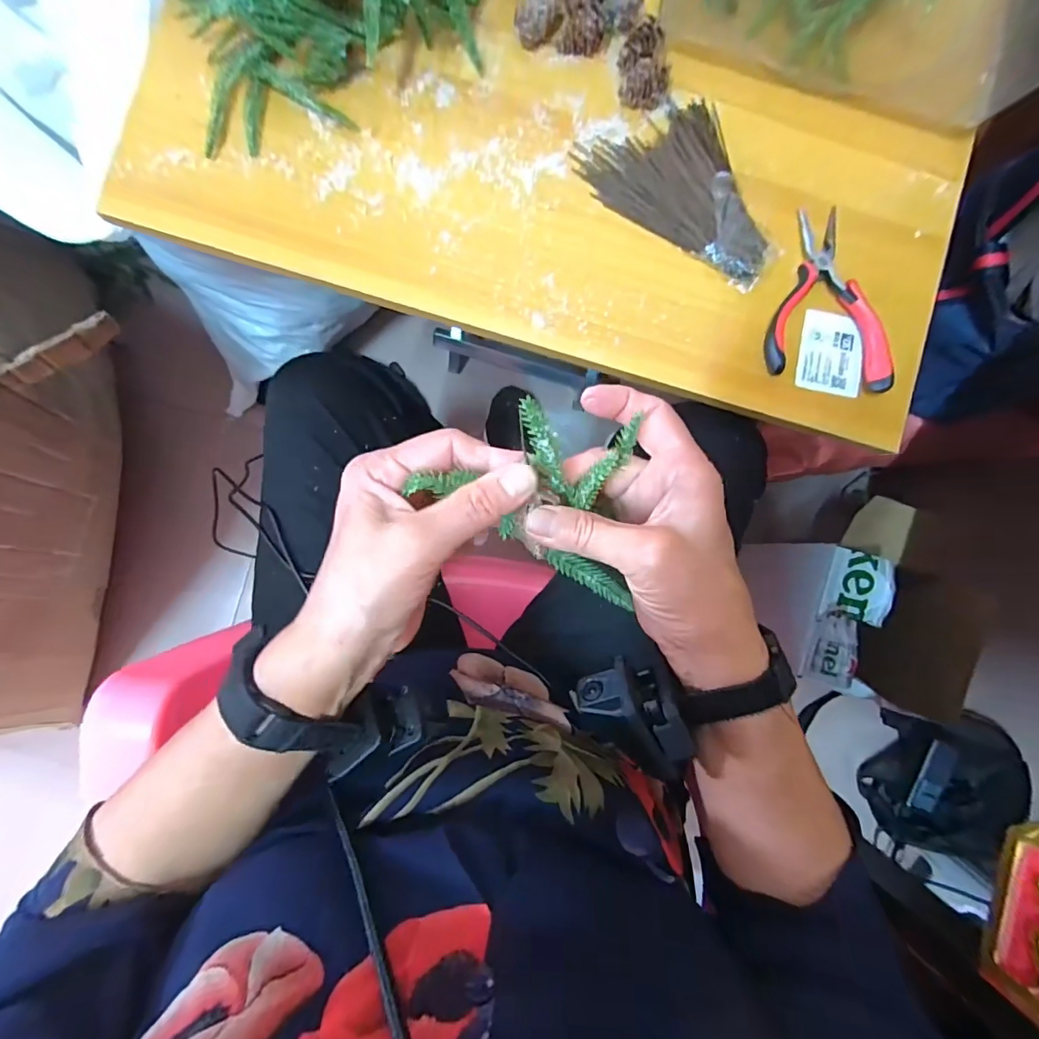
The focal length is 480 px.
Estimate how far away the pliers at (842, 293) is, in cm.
35.1
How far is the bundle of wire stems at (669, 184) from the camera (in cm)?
34.9
